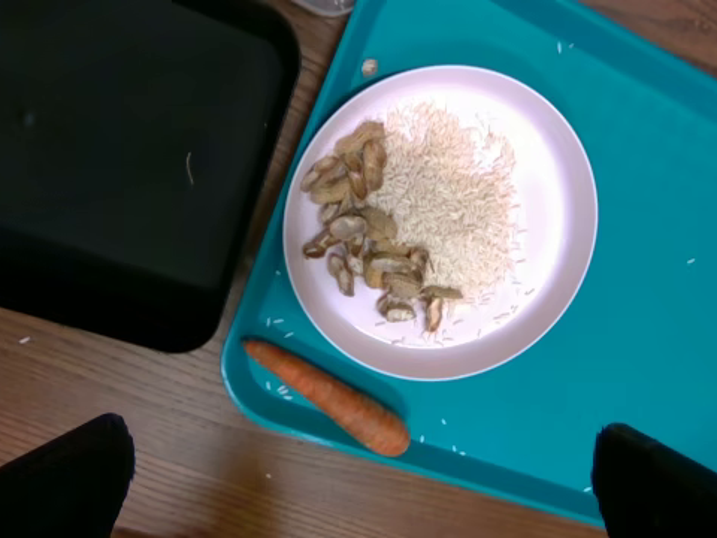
<question>Suppose a robot must pull the round white plate @ (487, 334), not push it, so it ends up further off-centre in the image. Which side of the round white plate @ (487, 334) should the gripper hold, left or right?</question>
<answer>right</answer>
<question>Is the claim 'the black tray @ (59, 97) is not on the left side of the photo' correct?</question>
<answer>no</answer>
<question>Is the round white plate @ (487, 334) less or more of a hazard to an arm working on the right side of the view than to one on the left?</question>
<answer>more</answer>
